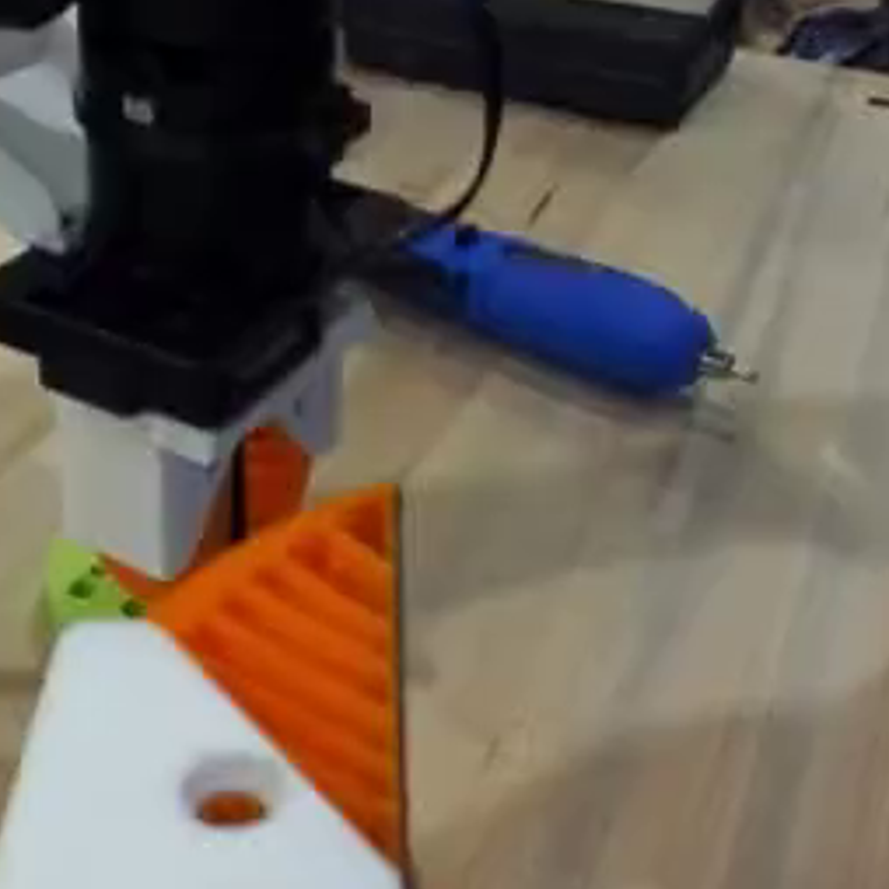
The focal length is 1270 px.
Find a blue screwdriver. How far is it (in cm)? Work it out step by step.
Pixel: (589, 316)
Opposite edges: (407, 260), (755, 376)
Apparent size = √((755 − 407)² + (376 − 260)²) = 367 px
Physical size ≈ 16.2 cm
Depth = focal length × physical size ÷ apparent size = 1270 × 16.2 ÷ 367 = 56.1 cm
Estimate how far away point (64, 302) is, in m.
0.287
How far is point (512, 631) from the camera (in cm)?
41.8
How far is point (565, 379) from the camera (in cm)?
54.8
